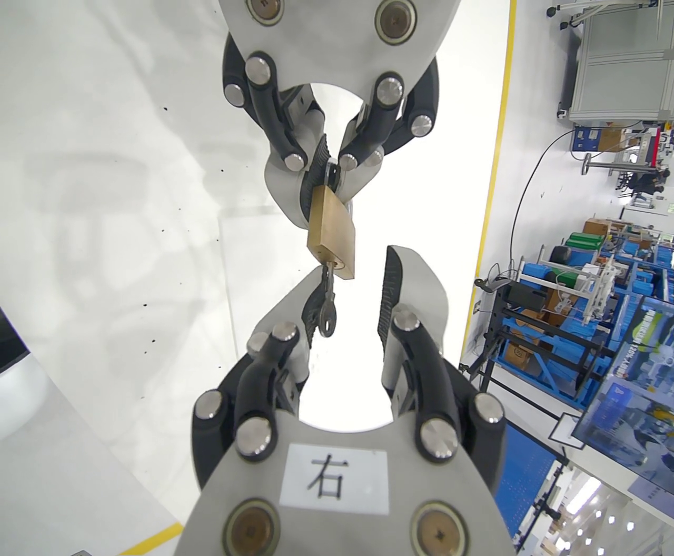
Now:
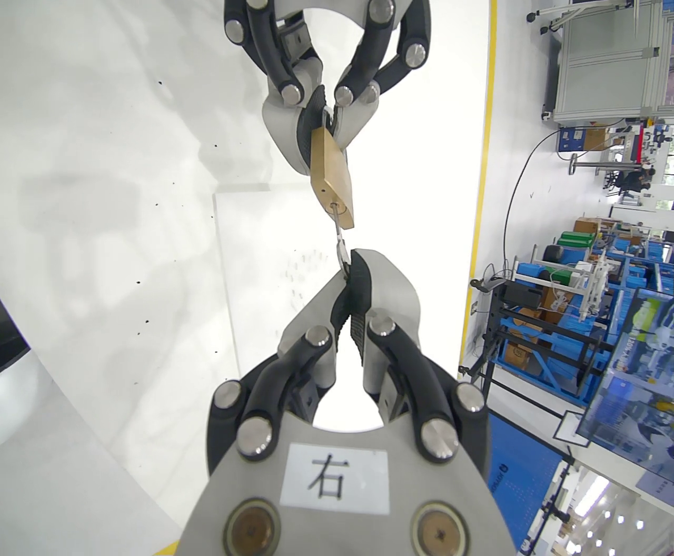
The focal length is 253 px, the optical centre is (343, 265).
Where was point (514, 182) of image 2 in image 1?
[525, 181]
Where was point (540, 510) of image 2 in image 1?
[532, 507]
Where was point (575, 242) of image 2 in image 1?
[583, 244]
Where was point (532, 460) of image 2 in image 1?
[526, 459]
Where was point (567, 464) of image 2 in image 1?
[561, 464]
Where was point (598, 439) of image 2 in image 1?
[593, 443]
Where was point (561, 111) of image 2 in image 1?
[577, 110]
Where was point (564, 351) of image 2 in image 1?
[565, 354]
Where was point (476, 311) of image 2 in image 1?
[479, 310]
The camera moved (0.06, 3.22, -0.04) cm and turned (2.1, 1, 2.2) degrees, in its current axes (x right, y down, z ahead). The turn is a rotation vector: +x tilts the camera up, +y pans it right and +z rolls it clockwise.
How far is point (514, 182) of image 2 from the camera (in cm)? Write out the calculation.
Same point in image 1: (525, 181)
Lens distortion: small
Corrected for the turn = (525, 181) rotated by (-2.1, -1, -2.2) degrees = (513, 185)
Parallax in y = 185 - 182 = 3 px, too small to triangulate
Depth ~ 249.2 cm
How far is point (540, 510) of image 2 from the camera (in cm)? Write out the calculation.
Same point in image 1: (532, 507)
Lens distortion: too large to triangulate
Depth ~ 229.0 cm
